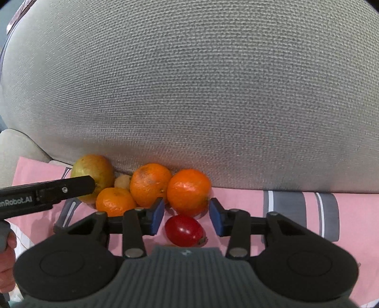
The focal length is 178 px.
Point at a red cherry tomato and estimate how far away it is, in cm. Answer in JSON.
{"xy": [185, 231], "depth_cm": 11.7}
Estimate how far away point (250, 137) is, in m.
0.125
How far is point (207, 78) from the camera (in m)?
0.103
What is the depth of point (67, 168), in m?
0.233
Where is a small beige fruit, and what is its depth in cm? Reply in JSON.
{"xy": [122, 181], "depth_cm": 19.0}
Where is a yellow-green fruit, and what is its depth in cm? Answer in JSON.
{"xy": [94, 170], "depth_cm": 16.7}
